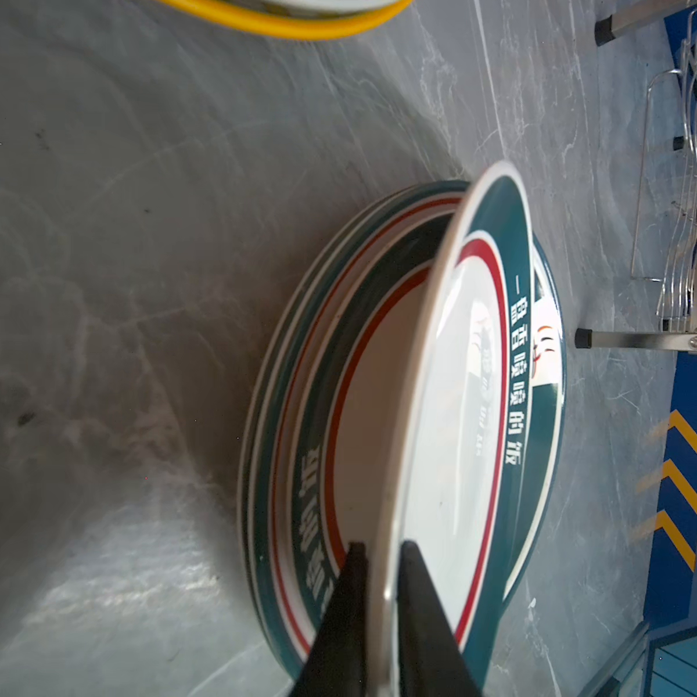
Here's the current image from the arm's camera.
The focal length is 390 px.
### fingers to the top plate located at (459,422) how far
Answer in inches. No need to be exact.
3 in away.

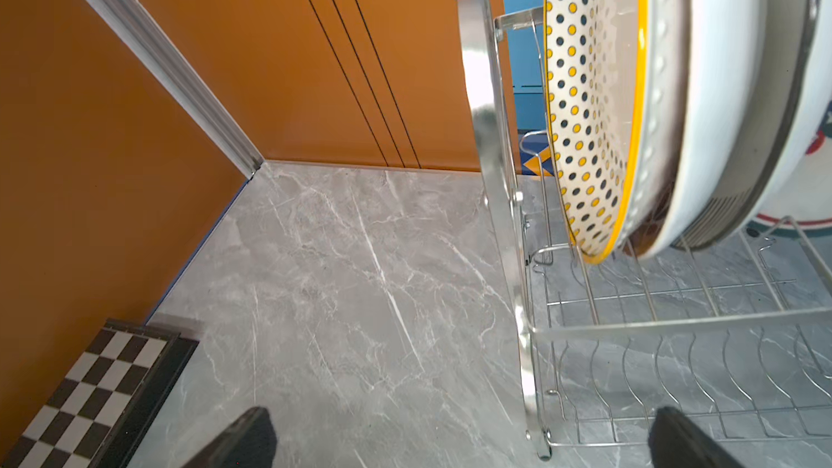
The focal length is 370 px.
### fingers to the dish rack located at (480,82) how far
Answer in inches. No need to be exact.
5 in away.

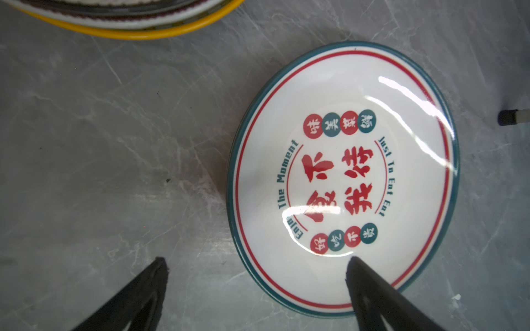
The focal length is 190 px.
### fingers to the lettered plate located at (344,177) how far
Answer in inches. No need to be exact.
4 in away.

